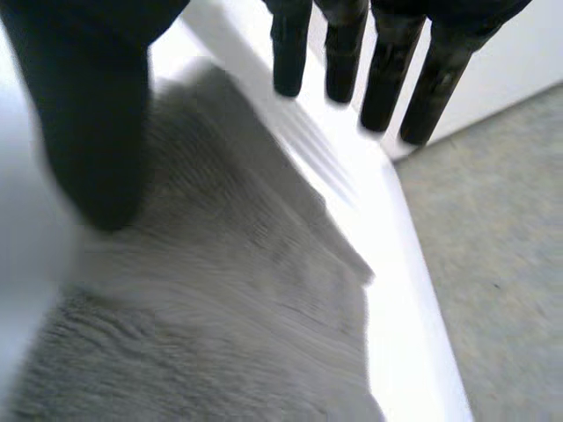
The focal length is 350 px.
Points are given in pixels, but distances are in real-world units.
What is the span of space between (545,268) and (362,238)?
34.5cm

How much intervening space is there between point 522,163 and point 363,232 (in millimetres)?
428

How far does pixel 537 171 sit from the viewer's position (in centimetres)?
63.8

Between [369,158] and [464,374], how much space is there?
39.6cm

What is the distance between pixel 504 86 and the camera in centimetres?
68.7

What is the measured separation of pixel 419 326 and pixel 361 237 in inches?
6.68

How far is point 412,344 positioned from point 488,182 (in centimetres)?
41.5

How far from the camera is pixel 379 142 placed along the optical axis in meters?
0.788

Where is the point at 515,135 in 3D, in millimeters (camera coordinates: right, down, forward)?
(483, -147, 698)

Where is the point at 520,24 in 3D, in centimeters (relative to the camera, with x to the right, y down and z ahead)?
(42.0, -32.0, 59.6)

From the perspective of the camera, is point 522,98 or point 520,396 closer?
point 520,396

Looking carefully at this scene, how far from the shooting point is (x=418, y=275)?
23.52 inches

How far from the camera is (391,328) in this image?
0.407 m

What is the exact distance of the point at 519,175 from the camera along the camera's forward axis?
65.4 centimetres

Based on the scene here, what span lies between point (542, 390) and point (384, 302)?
0.288 meters

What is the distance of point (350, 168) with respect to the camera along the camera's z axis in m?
0.525

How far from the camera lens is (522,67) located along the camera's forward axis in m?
0.655

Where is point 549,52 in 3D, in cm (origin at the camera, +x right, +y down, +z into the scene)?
(50.1, -28.8, 63.5)

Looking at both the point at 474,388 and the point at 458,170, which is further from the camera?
the point at 458,170

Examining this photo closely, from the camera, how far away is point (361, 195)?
0.515 metres
